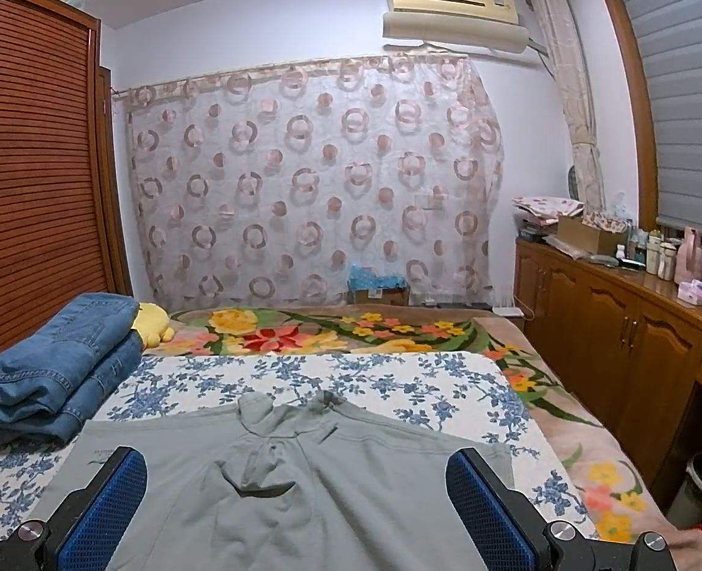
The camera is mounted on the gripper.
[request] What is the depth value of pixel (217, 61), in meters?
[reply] 1.979 m
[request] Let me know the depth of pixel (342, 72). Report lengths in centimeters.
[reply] 199.5 cm
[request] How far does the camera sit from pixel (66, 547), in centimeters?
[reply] 5.0 cm
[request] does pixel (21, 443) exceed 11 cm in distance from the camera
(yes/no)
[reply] Yes
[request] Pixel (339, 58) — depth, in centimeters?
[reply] 197.3 cm
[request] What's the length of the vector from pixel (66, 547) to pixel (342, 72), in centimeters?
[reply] 233.1 cm
